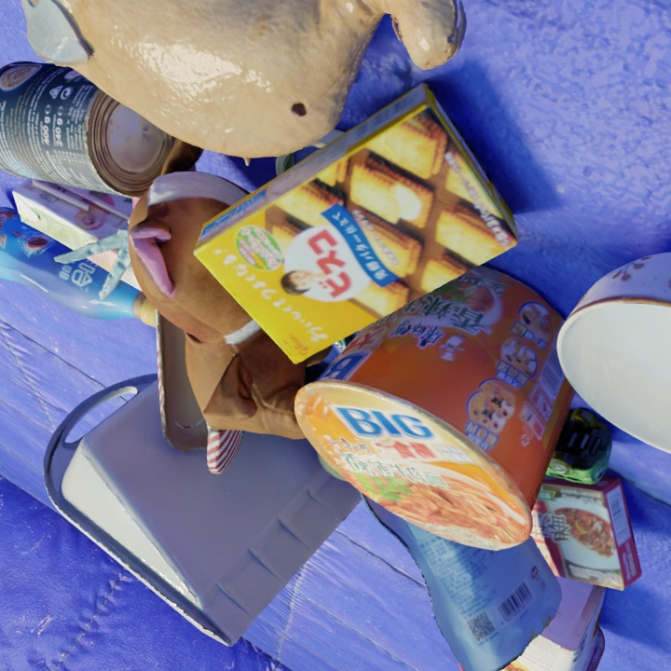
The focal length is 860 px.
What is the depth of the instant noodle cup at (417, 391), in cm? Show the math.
Endpoints: (483, 267), (483, 549)
Physical size ~ 16.5 cm
Size in the image = 549 - 267 = 282 px
Depth = focal length * physical size / size in the image = 860 * 16.5 / 282 = 50.3 cm
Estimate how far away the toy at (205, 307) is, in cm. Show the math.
Endpoints: (171, 158), (303, 438)
Physical size ~ 19.3 cm
Size in the image = sqrt((303 - 171)**2 + (438 - 158)**2) = 310 px
Depth = focal length * physical size / size in the image = 860 * 19.3 / 310 = 53.5 cm
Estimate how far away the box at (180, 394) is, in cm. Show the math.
Endpoints: (156, 315), (237, 452)
Physical size ~ 12.5 cm
Size in the image = sqrt((237 - 156)**2 + (452 - 315)**2) = 159 px
Depth = focal length * physical size / size in the image = 860 * 12.5 / 159 = 67.6 cm
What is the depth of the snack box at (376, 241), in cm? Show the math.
Endpoints: (243, 308), (474, 159)
Physical size ~ 13.9 cm
Size in the image = sqrt((474 - 243)**2 + (308 - 159)**2) = 275 px
Depth = focal length * physical size / size in the image = 860 * 13.9 / 275 = 43.5 cm
